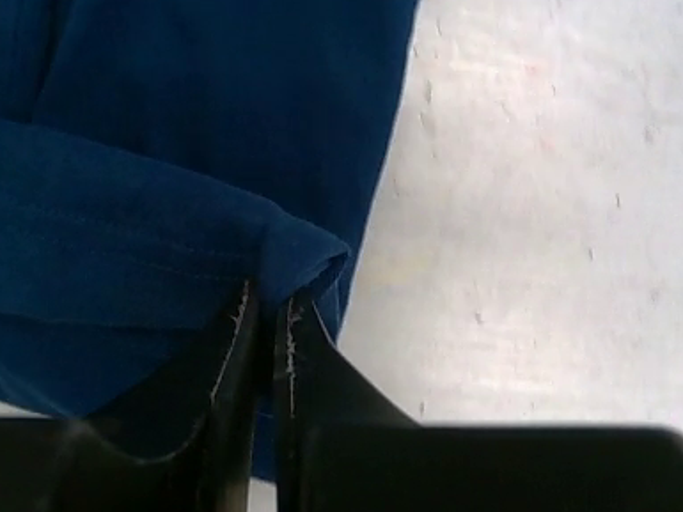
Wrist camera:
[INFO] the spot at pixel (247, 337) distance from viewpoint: 4.4 in
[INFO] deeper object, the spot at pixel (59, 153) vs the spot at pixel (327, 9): The spot at pixel (327, 9)
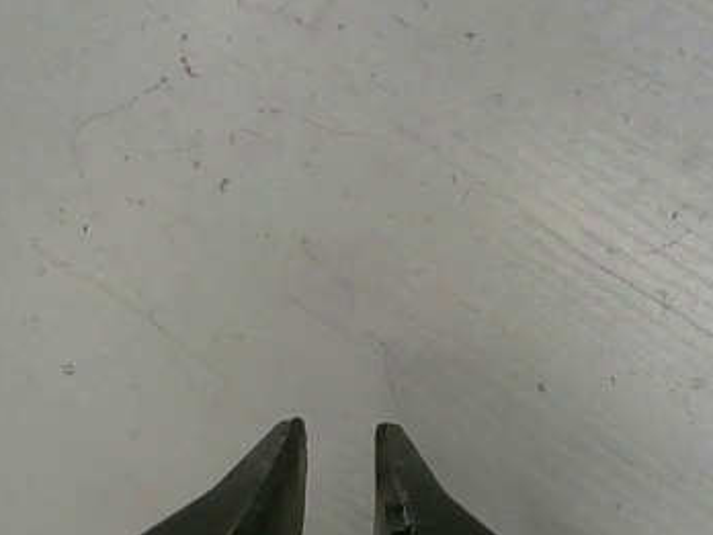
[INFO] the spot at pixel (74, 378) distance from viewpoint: 8.6 in
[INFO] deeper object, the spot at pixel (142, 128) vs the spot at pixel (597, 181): The spot at pixel (142, 128)
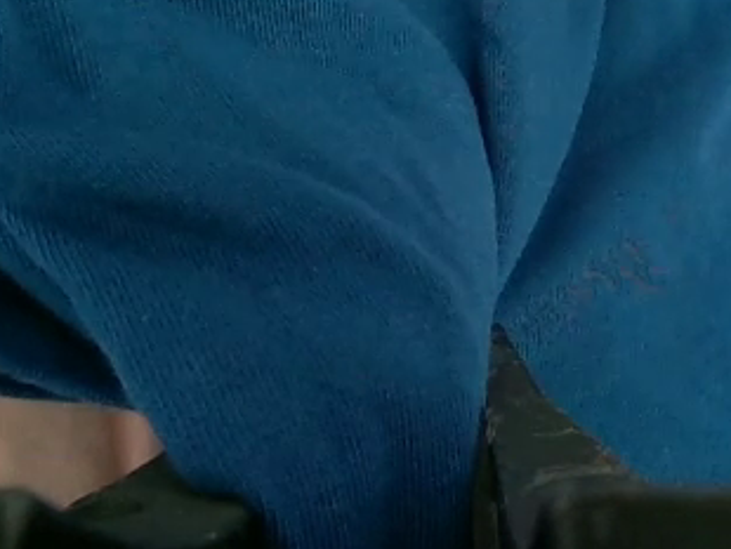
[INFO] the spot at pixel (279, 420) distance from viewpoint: 3.3 in
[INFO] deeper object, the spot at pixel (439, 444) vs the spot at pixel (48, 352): The spot at pixel (48, 352)
